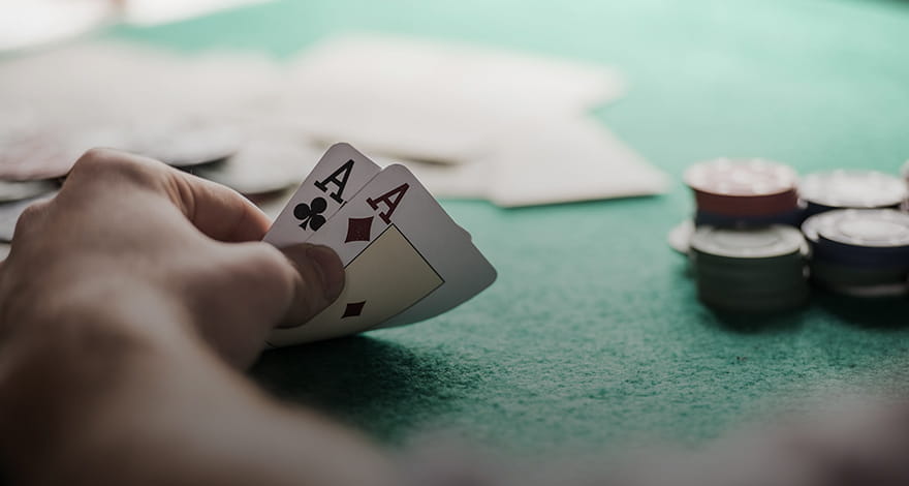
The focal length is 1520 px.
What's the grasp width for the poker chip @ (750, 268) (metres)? 0.038
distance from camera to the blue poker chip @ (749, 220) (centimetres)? 52.7
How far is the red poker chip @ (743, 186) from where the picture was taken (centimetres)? 53.6
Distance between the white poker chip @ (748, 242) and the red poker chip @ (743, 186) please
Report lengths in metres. 0.034
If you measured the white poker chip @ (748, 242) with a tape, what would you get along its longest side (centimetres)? 3.8
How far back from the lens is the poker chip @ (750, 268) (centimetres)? 49.6
